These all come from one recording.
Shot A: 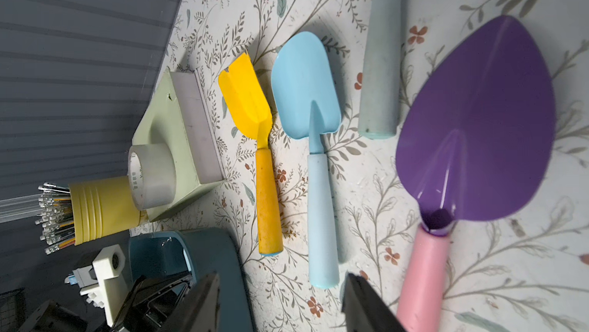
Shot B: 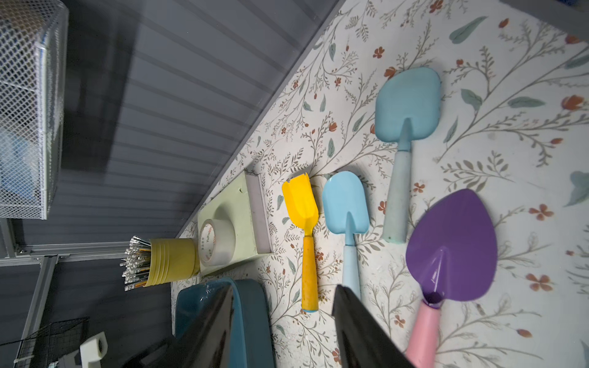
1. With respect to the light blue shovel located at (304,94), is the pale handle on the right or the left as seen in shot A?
right
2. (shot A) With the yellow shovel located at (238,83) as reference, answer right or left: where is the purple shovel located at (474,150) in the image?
right
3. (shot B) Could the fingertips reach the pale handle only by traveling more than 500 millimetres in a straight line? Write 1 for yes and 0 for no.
0
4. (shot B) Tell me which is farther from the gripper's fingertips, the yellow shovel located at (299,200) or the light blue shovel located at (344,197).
the yellow shovel
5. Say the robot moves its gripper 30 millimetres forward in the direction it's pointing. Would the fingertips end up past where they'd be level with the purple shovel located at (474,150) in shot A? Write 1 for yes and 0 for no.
0
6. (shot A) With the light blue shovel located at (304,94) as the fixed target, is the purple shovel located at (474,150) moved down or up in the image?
up
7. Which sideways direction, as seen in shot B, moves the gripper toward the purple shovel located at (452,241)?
right
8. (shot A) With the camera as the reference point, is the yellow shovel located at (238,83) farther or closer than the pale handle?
farther
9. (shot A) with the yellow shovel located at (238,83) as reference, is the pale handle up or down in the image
down
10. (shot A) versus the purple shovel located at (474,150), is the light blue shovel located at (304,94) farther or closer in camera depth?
farther
